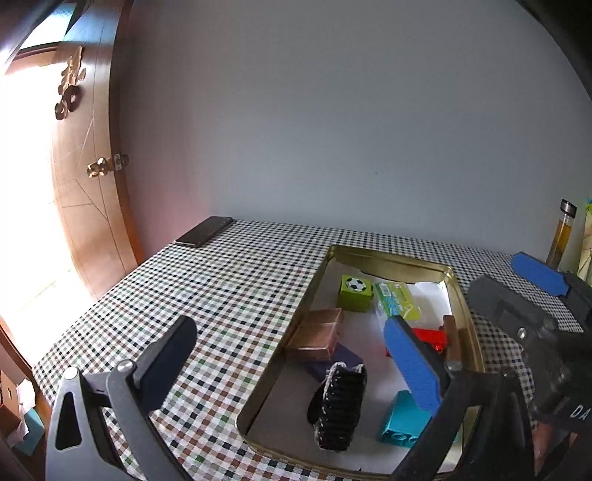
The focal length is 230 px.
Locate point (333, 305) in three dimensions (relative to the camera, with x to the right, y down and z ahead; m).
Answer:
(0.056, 0.067, 0.273)

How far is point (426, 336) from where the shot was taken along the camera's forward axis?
7.20 inches

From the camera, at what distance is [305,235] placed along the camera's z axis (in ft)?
1.603

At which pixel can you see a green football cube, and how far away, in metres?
(355, 292), 0.254 metres

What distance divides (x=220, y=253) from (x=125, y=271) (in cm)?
60.4

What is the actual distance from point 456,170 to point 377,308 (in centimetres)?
39.7

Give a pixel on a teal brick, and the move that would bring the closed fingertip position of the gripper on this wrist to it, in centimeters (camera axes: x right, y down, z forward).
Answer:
[403,422], offset (8.7, 9.4, -1.2)

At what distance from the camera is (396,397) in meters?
0.145

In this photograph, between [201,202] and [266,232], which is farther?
[201,202]

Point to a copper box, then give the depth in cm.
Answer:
[318,335], 19.6 cm

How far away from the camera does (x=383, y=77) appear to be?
343 millimetres

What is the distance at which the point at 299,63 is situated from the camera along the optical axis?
1.238 feet

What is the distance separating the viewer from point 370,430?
13.7 centimetres

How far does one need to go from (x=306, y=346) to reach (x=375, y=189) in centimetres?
40.7

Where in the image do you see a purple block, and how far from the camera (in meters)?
[349,356], 0.189 meters

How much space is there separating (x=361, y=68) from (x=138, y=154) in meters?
0.723

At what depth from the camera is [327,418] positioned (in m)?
0.120

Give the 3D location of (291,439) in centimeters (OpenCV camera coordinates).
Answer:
(0.1, 14.9, 13.5)

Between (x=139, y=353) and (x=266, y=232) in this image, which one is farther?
(x=266, y=232)

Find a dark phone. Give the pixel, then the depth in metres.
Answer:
(204, 231), 0.496 metres

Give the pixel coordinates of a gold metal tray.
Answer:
(389, 255)

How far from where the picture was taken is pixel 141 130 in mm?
556

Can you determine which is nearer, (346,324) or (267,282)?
(346,324)
